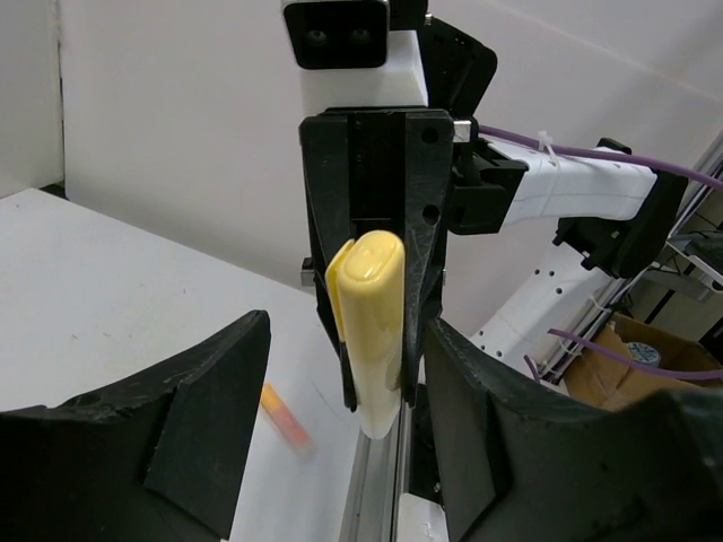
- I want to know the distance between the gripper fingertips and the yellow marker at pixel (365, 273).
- 1.5 inches
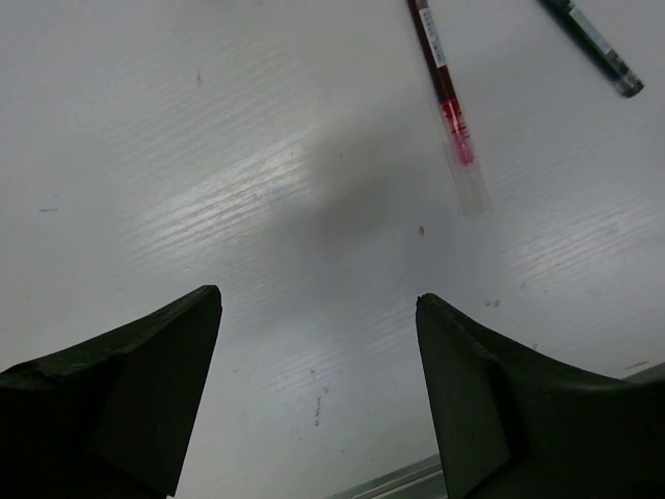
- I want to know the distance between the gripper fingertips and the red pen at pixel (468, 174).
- 5.2 inches
